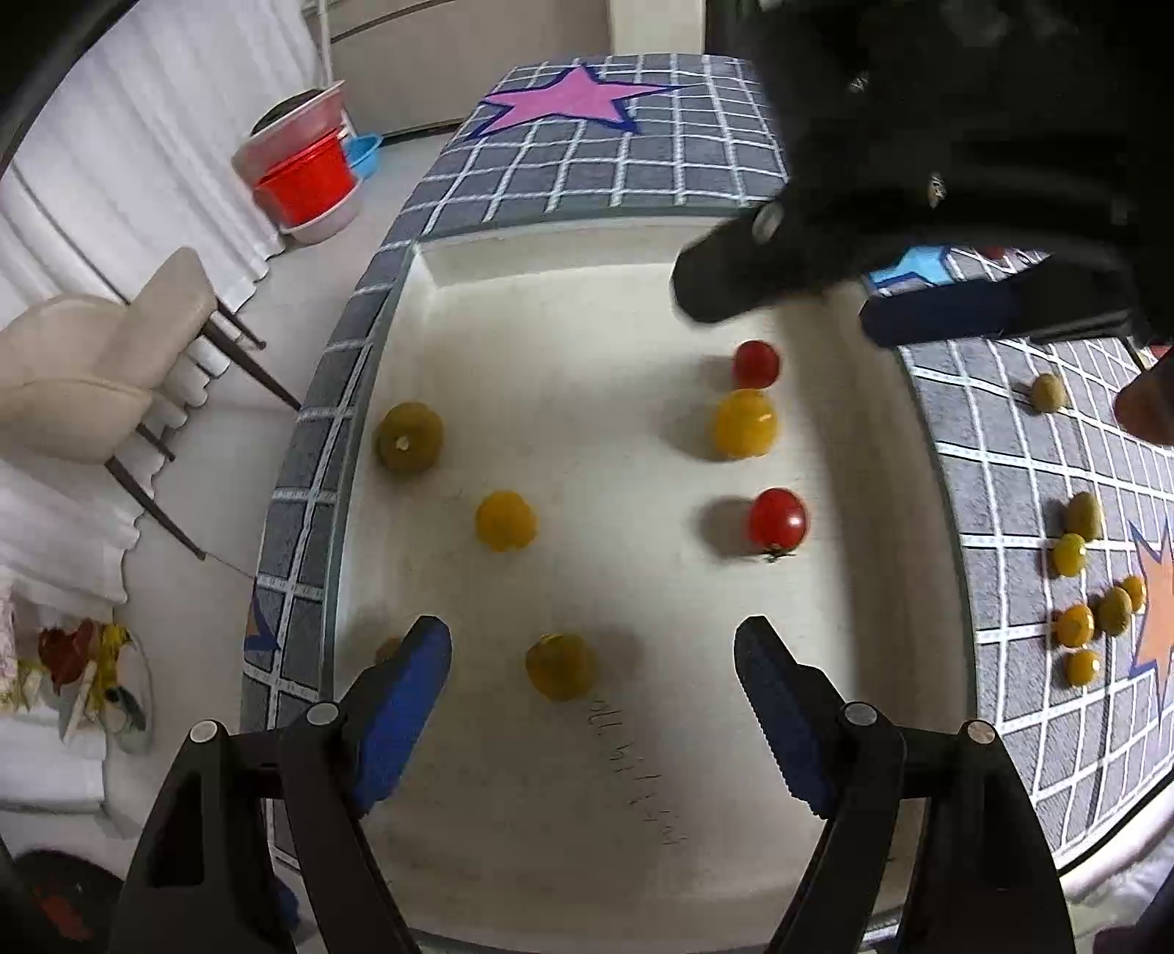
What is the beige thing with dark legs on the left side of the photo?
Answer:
A chair
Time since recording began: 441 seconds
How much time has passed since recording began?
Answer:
441 seconds
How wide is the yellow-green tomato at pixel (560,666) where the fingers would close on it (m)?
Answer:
0.021
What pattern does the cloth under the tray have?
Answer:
It has a grid of white lines on grey, with some colourful stars.
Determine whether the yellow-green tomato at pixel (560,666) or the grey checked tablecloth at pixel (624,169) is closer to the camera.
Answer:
yellow-green tomato
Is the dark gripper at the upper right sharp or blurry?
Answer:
Somewhat blurry
